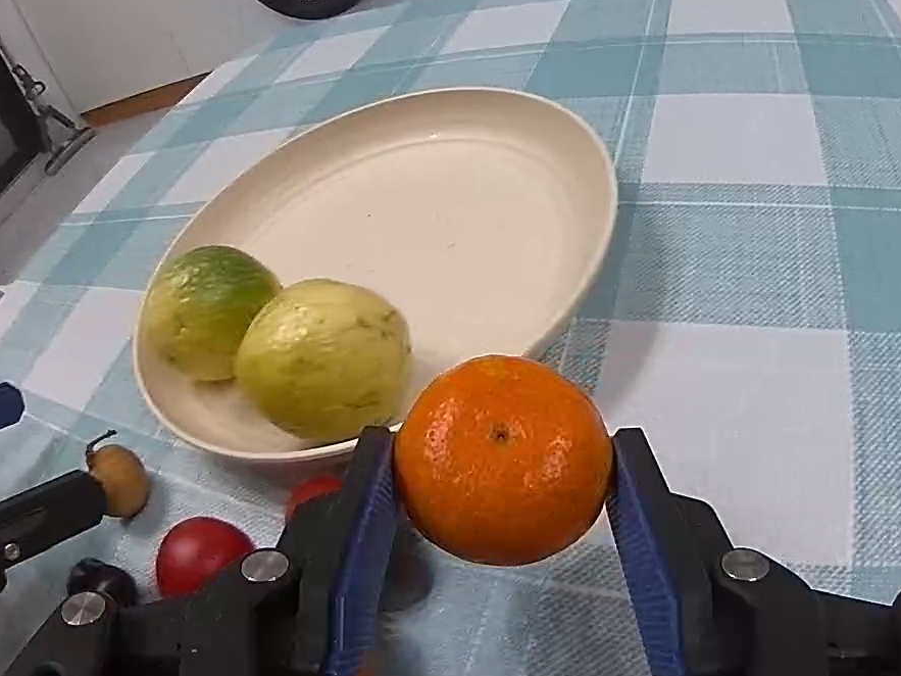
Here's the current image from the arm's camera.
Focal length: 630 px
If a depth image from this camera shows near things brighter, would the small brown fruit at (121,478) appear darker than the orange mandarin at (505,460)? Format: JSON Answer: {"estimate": "yes"}
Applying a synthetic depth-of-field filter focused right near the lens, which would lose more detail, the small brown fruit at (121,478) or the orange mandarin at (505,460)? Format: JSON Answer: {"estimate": "the small brown fruit"}
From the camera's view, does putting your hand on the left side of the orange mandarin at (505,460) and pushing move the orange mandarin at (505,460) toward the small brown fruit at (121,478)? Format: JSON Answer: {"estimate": "no"}
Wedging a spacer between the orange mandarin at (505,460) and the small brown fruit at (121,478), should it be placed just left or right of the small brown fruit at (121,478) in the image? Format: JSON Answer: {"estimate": "right"}
